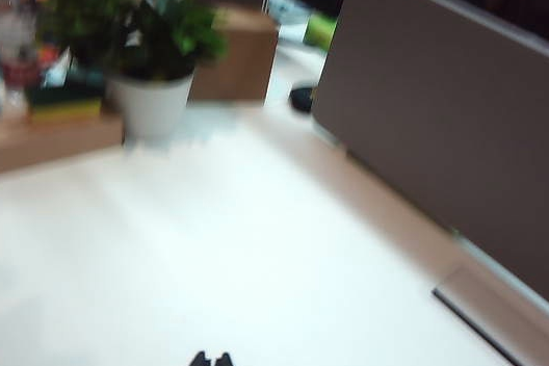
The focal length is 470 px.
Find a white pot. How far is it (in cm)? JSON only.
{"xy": [152, 106], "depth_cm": 78.6}
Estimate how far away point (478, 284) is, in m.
0.739
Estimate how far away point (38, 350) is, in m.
0.537
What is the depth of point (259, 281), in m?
0.666
